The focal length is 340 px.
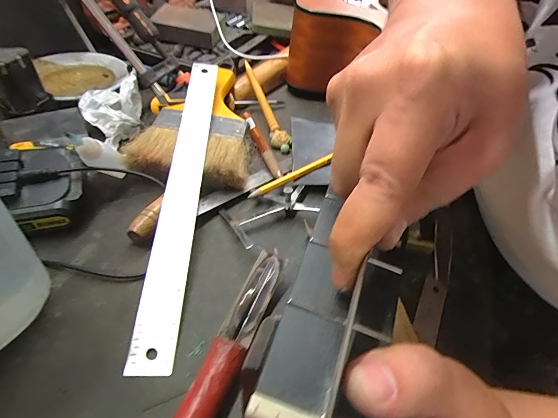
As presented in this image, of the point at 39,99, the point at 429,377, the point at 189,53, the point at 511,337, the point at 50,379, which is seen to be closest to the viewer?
the point at 429,377

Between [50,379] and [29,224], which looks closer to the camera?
[50,379]

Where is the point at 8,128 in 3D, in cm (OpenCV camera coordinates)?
(-27.3, -8.1, 34.6)

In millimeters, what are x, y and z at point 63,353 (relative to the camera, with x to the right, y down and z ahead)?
(-136, 91, 216)

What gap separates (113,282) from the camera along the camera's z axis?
25.8cm

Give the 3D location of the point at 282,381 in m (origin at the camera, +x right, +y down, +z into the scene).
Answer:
(0.001, 0.061, 0.121)

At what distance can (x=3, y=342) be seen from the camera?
0.217 meters

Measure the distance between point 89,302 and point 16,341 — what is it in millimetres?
46

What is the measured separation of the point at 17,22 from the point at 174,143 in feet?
0.855

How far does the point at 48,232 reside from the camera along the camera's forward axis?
281 mm

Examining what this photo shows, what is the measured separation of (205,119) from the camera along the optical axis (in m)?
0.355

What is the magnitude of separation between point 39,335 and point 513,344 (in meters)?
0.383

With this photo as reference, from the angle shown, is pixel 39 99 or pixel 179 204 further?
pixel 39 99

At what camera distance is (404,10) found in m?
0.176

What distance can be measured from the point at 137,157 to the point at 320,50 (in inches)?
10.54

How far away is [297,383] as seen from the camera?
12.1cm

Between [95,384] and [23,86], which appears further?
[23,86]

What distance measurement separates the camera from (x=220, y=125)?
0.364m

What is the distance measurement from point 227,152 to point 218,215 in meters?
0.064

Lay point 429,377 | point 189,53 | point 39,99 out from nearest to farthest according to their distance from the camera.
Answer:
1. point 429,377
2. point 39,99
3. point 189,53

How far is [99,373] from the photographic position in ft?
0.698

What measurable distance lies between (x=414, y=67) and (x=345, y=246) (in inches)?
2.62

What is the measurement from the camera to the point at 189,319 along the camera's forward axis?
24.5cm
